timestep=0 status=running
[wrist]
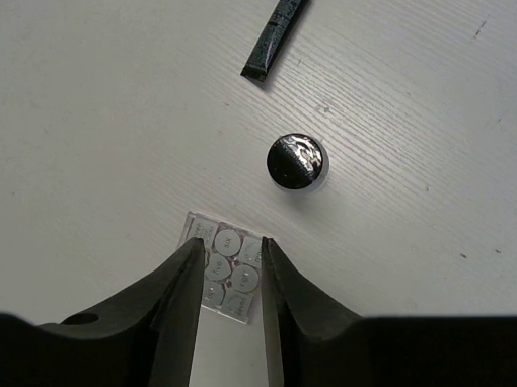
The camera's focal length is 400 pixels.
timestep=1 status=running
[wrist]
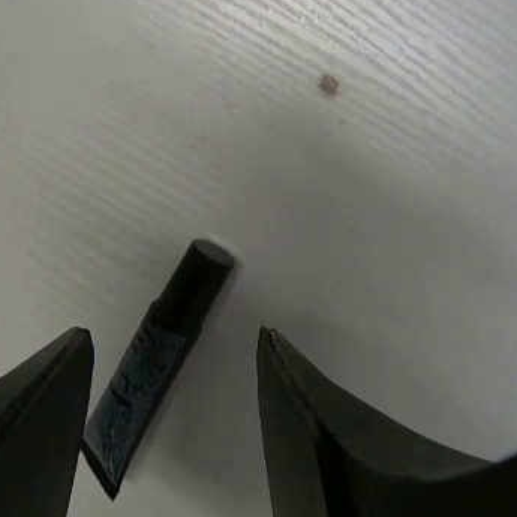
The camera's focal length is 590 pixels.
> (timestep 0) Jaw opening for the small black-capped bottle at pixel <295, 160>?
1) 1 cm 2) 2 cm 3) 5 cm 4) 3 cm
4) 3 cm
